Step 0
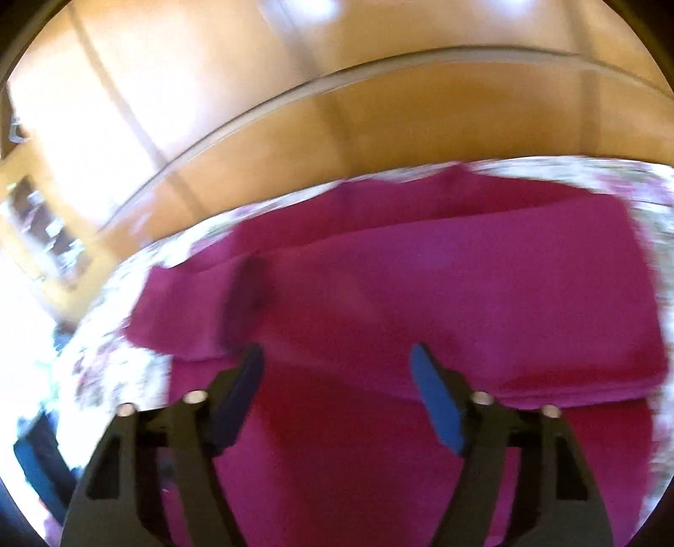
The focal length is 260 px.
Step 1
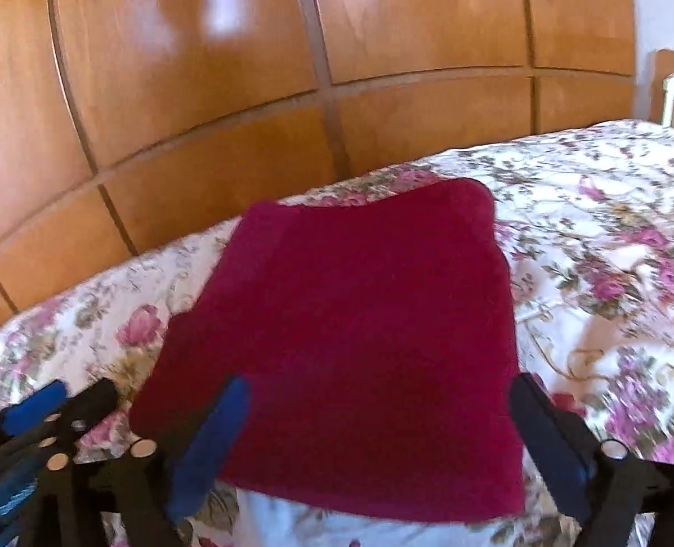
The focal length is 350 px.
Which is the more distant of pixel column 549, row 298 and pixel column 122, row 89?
pixel column 122, row 89

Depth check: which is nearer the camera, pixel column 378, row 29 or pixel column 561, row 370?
pixel column 561, row 370

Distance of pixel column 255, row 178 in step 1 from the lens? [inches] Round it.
19 inches

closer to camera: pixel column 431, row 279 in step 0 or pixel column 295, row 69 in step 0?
pixel column 431, row 279 in step 0

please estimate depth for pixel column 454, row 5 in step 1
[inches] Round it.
15 inches

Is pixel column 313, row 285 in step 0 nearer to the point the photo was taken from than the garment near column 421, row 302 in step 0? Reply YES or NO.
NO

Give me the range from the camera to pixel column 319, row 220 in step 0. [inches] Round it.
9 inches

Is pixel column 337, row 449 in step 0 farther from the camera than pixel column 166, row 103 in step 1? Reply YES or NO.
NO

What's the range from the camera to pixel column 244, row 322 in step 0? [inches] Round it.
7 inches

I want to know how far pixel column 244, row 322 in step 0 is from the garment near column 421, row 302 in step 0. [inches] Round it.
5 inches

